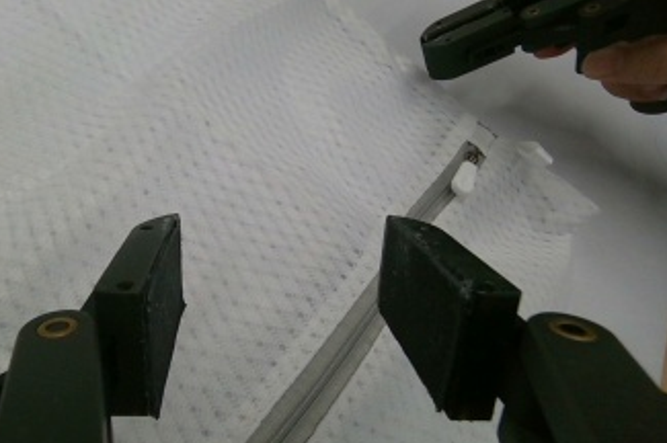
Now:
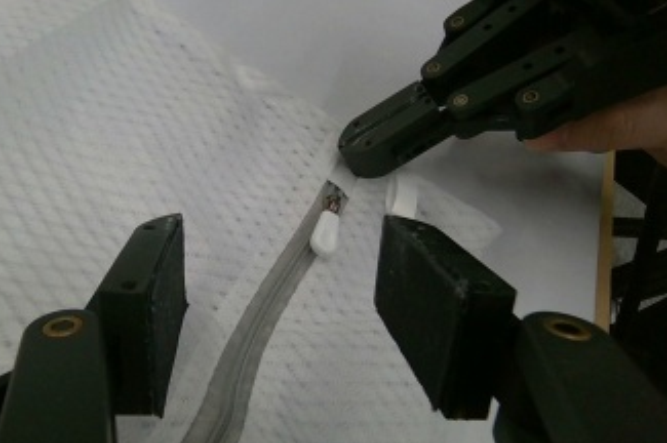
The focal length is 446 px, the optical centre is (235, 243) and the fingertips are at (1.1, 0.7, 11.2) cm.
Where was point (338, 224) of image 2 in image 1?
[475, 174]
